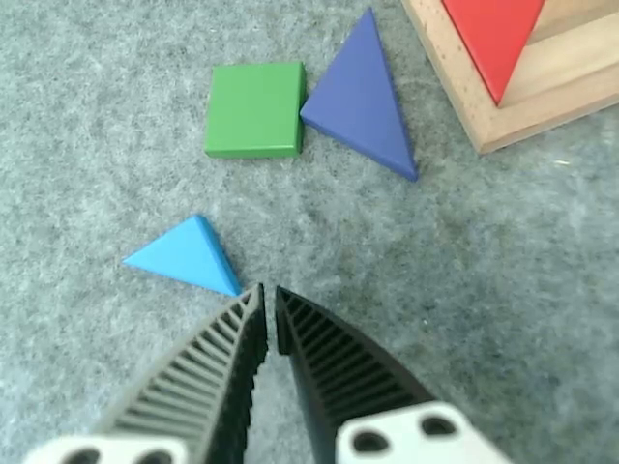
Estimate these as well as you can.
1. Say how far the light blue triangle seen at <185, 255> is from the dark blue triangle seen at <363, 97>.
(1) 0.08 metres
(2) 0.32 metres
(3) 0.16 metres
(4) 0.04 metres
1
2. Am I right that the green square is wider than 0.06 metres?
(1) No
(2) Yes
1
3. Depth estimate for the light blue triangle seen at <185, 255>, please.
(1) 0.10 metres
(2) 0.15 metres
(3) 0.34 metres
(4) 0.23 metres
2
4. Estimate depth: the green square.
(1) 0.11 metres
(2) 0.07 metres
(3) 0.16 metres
3
